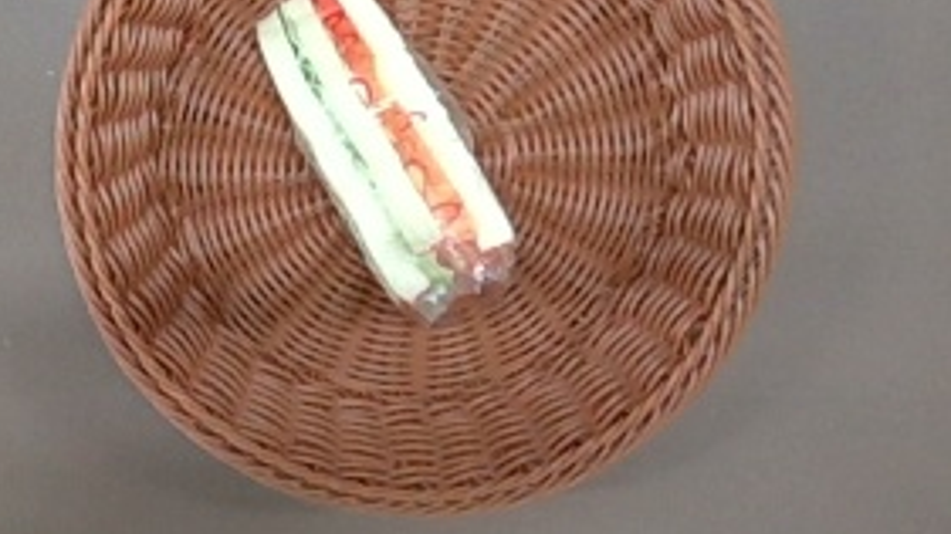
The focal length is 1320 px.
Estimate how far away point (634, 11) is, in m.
0.538
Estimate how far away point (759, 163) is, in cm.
51.4
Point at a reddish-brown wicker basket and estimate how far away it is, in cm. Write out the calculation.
Location: (593, 18)
Edges: (59, 145), (790, 145)
Apparent span = 790 - 59 = 731 px
True span ≈ 28.8 cm
Distance from the camera = focal length × true span / apparent span = 1320 × 28.8 / 731 = 52.0 cm
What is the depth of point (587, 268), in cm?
57.2
